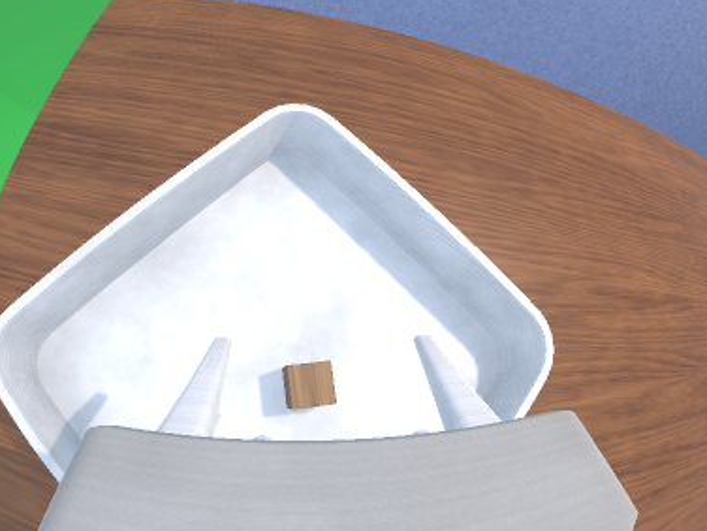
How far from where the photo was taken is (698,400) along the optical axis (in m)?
0.361

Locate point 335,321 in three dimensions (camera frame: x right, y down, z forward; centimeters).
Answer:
(-1.2, 3.9, 28.0)

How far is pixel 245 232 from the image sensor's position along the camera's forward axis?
0.282m

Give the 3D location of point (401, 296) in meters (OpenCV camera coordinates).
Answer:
(0.036, 0.023, 0.299)

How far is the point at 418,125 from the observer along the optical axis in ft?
1.186

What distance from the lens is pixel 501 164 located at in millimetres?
374

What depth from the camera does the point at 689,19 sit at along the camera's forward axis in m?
0.423

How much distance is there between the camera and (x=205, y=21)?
1.121 ft

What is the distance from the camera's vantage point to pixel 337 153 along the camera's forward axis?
0.281 m

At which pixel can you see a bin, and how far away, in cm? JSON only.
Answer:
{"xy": [284, 290], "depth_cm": 27.7}

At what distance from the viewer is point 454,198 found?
34.4 centimetres

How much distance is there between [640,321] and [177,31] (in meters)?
0.575

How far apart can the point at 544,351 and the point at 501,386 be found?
0.044 meters

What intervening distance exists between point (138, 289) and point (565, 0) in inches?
25.67

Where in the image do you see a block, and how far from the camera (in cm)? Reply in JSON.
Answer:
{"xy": [309, 385], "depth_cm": 23.5}
